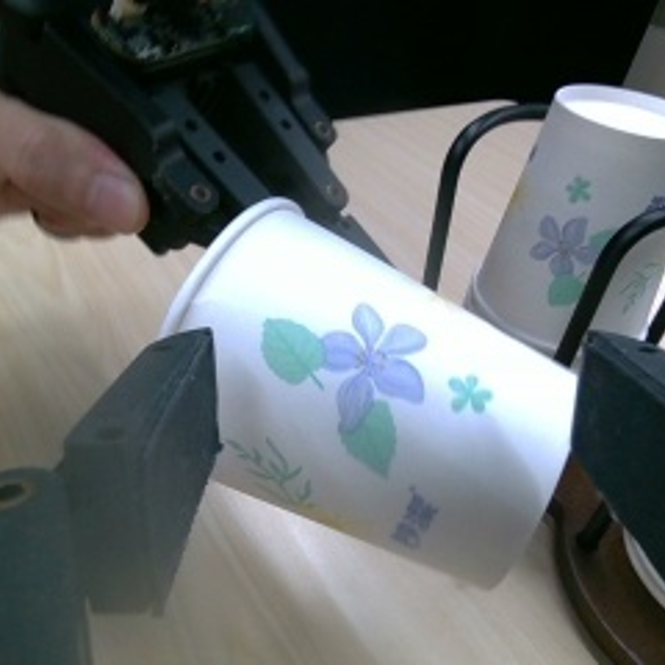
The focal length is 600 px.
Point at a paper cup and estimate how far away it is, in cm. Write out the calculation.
Pixel: (394, 411)
Edges: (177, 295), (542, 516)
Size in pixels = √((542 - 177)² + (516 - 295)²) = 427 px
Real size ≈ 8.5 cm
Depth = focal length · real size / size in pixels = 600 · 8.5 / 427 = 11.9 cm
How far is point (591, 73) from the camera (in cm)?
130.6
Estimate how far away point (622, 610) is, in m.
0.203
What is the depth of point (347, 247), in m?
0.141
